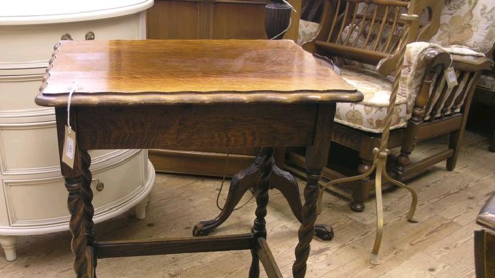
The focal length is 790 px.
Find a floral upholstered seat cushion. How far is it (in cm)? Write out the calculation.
Pixel: (370, 102)
Opposite edges: (341, 76), (402, 127)
Apparent span = √((402 - 341)² + (127 - 76)²) = 80 px
Real span ≈ 27.5 cm
Depth = focal length · real span / apparent span = 790 · 27.5 / 80 = 271.6 cm
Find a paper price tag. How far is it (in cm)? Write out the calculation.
Pixel: (69, 147)
Opposite edges: (69, 167), (70, 128)
Apparent span = √((70 - 69)² + (167 - 128)²) = 39 px
Real span ≈ 8.8 cm
Depth = focal length · real span / apparent span = 790 · 8.8 / 39 = 178.3 cm
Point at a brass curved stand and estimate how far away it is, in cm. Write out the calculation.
Pixel: (385, 150)
Opposite edges: (370, 262), (407, 14)
Apparent span = √((407 - 370)² + (262 - 14)²) = 251 px
Real span ≈ 81.2 cm
Depth = focal length · real span / apparent span = 790 · 81.2 / 251 = 255.6 cm
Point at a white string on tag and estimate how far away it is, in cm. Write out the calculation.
Pixel: (68, 105)
Opposite edges: (68, 128), (74, 79)
Apparent span = √((74 - 68)² + (128 - 79)²) = 49 px
Real span ≈ 10.9 cm
Depth = focal length · real span / apparent span = 790 · 10.9 / 49 = 175.7 cm
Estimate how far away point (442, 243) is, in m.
2.651
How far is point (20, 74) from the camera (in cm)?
217.9
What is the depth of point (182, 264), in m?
2.509
